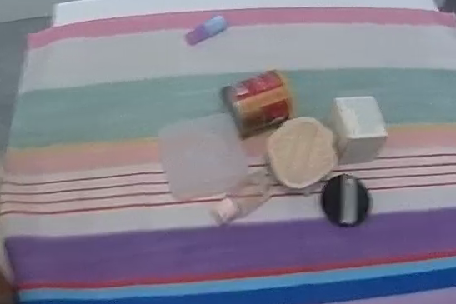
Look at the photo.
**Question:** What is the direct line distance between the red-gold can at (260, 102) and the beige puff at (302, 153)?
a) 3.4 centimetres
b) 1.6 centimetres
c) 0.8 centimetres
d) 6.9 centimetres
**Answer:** d

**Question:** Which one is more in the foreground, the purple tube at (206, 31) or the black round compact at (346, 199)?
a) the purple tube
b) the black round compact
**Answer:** b

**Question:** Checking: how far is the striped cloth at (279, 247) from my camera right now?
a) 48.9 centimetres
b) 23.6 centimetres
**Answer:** a

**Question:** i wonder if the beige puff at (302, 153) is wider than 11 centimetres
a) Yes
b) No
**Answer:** b

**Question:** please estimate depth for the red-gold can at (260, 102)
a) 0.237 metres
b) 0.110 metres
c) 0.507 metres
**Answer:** c

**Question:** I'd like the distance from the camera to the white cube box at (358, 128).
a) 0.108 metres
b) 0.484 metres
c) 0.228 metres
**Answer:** b

